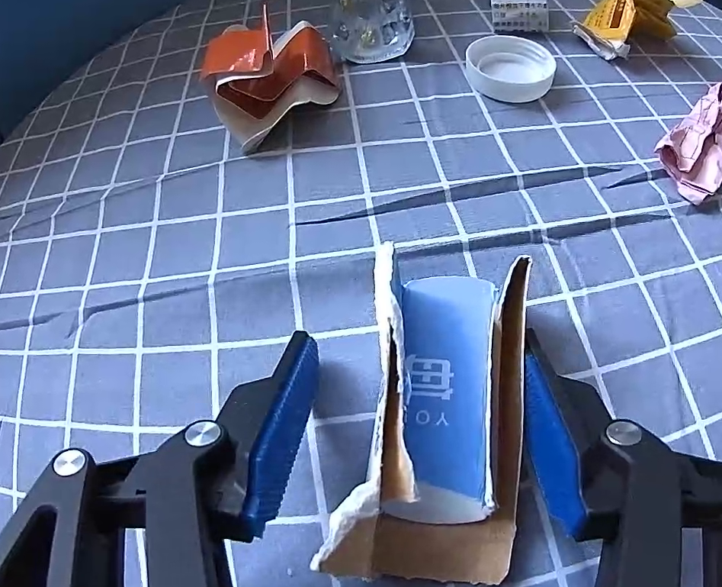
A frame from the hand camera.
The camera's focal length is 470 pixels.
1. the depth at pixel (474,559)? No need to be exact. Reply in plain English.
From the viewpoint of this photo, pixel (474,559) is 0.10 m away.
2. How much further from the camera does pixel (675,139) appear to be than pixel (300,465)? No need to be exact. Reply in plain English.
Measured from the camera, pixel (675,139) sits behind pixel (300,465) by 0.03 m.
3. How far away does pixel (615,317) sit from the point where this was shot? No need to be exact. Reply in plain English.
In camera coordinates, pixel (615,317) has a depth of 0.13 m.
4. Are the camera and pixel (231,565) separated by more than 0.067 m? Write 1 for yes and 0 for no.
1
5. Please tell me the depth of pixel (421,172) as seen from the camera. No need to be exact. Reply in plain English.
The distance from the camera to pixel (421,172) is 0.16 m.
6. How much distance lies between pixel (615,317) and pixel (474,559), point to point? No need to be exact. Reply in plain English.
Measured point to point, pixel (615,317) and pixel (474,559) are 0.08 m apart.
